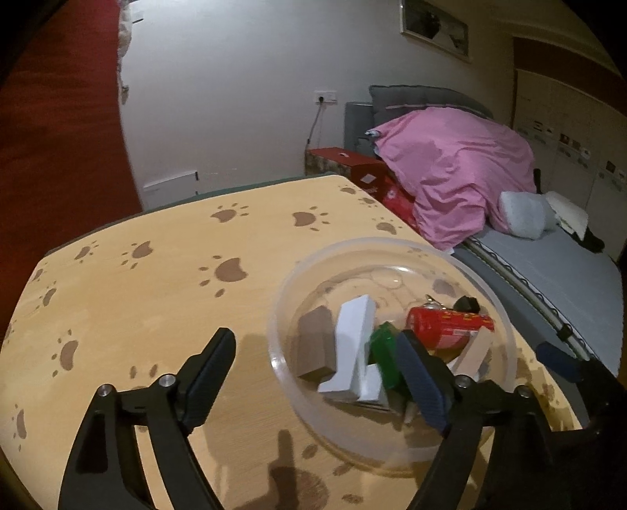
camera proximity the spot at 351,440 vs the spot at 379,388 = The spot at 351,440
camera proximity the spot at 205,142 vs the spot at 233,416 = The spot at 233,416
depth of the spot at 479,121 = 111.0 cm
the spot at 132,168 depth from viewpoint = 115.5 cm
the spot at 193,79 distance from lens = 100.6 cm
